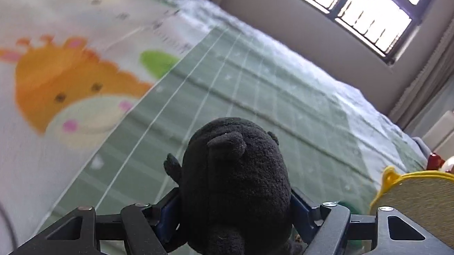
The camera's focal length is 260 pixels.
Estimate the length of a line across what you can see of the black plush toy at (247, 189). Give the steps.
Physical size: about 5.1 cm
Opposite edges: (180, 191), (290, 188)
Size in the image = sqrt((290 - 180)^2 + (191 - 188)^2) = 110 px
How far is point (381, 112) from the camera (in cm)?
217.6
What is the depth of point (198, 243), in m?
0.11
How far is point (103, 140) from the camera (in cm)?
27.8
